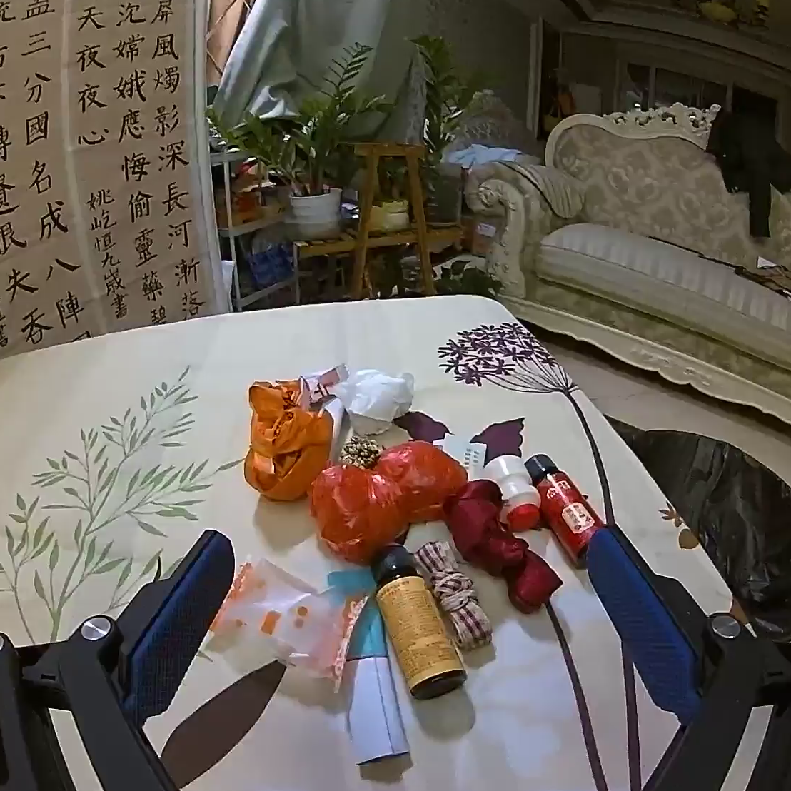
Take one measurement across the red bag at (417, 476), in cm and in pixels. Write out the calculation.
Physical span ~ 3.2 cm
Endpoints: (402, 498), (438, 448)
Span in pixels = sqrt((438 - 402)**2 + (498 - 448)**2) = 62 px
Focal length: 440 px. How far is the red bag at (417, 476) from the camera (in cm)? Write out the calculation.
Depth = focal length * physical span / span in pixels = 440 * 3.2 / 62 = 22.7 cm
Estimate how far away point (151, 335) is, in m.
0.42
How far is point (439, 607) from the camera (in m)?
0.19
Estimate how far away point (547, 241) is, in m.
1.49
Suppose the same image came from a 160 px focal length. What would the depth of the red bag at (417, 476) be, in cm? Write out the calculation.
Depth = focal length * physical span / span in pixels = 160 * 3.2 / 62 = 8.3 cm
